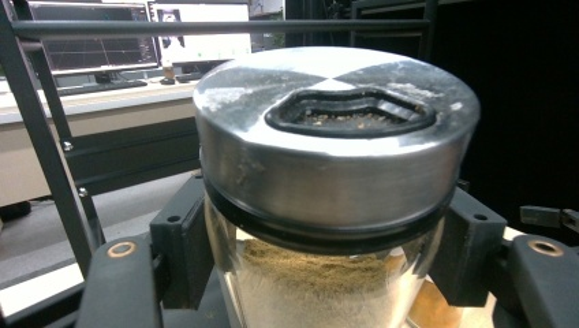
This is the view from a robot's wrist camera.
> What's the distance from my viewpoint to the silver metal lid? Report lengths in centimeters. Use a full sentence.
The distance between the lens and the silver metal lid is 5.0 cm.
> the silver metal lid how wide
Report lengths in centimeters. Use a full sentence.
The silver metal lid is roughly 5.1 cm across.
